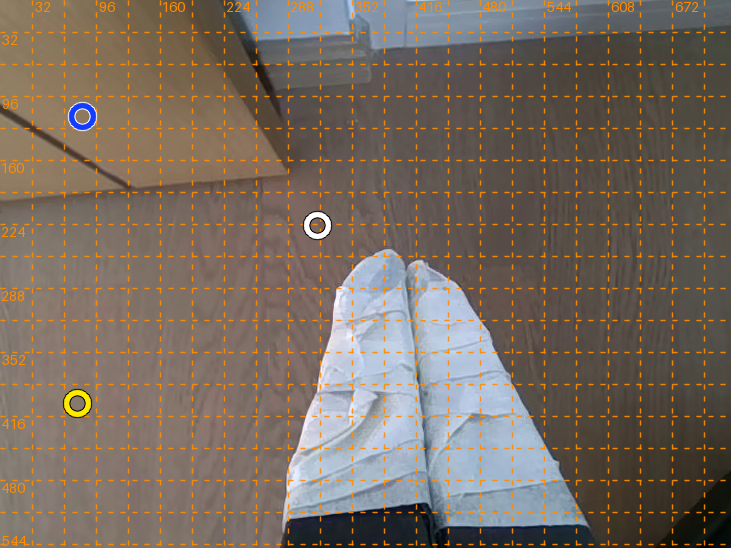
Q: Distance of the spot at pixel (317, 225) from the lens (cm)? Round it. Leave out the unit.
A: 66
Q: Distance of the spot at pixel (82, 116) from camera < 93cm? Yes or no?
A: yes
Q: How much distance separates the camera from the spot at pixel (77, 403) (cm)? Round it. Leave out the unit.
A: 64
